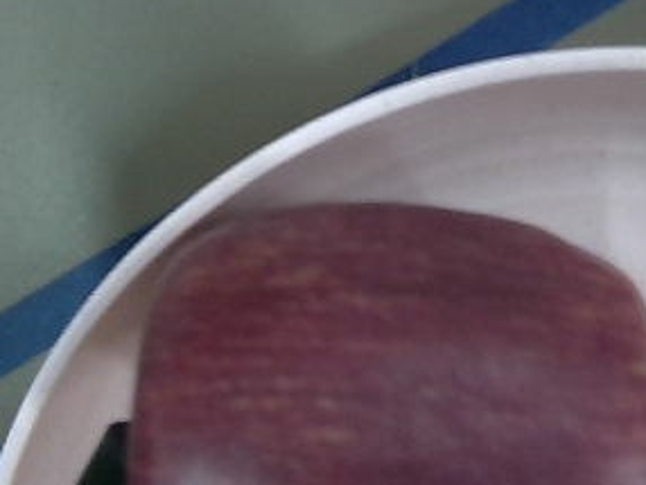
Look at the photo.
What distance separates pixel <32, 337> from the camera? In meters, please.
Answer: 0.185
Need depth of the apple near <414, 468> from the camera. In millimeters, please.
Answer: 109
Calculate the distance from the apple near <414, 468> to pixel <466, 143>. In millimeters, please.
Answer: 60
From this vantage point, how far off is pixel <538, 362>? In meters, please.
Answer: 0.116
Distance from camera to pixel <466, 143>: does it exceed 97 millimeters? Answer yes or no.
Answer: yes
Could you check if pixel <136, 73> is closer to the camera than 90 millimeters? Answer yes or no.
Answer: no
